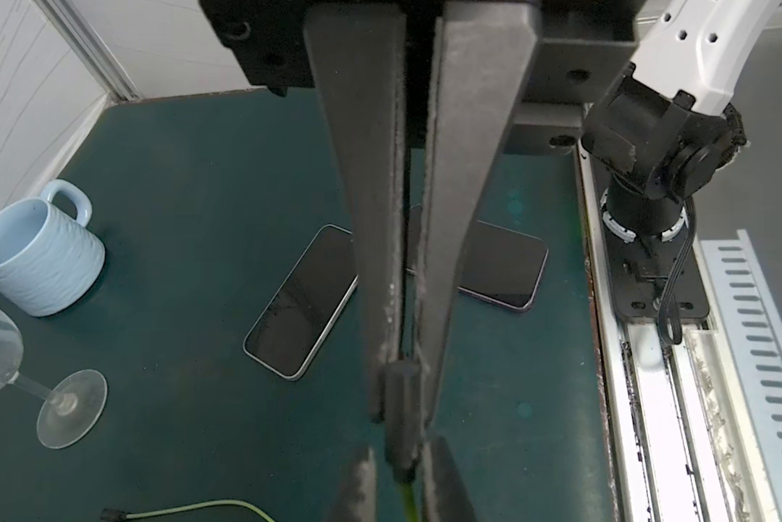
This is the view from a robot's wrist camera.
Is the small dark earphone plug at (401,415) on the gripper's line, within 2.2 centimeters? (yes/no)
Yes
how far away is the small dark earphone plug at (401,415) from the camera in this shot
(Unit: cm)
9.4
